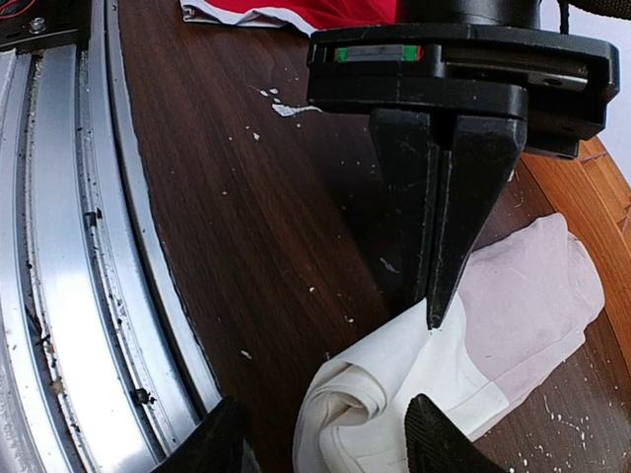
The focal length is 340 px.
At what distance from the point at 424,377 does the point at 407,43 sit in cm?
11.8

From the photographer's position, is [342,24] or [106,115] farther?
[342,24]

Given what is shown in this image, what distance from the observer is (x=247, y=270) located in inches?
5.07

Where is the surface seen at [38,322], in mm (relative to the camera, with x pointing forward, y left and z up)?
(85, 98, -31)

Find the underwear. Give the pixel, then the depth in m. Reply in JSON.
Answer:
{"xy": [518, 296], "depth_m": 0.173}

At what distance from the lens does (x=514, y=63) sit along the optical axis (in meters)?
0.072

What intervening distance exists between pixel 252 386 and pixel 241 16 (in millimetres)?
236

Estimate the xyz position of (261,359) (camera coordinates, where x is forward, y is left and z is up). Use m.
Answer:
(0.114, 0.021, -0.045)

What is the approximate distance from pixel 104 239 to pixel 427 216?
4.57 inches

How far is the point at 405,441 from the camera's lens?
0.092 meters

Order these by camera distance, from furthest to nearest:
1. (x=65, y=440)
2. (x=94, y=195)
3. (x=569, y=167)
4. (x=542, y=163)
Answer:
1. (x=542, y=163)
2. (x=569, y=167)
3. (x=94, y=195)
4. (x=65, y=440)

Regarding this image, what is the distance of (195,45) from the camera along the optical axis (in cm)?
18.2

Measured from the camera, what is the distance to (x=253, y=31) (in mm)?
214

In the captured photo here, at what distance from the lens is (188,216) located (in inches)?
5.09

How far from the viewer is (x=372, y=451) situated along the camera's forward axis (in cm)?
9.4

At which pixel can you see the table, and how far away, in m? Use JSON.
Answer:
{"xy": [266, 227], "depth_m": 0.141}

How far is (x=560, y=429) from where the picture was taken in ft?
0.498

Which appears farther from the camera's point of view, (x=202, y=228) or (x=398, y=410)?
(x=202, y=228)

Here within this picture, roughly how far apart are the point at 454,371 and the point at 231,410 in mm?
96
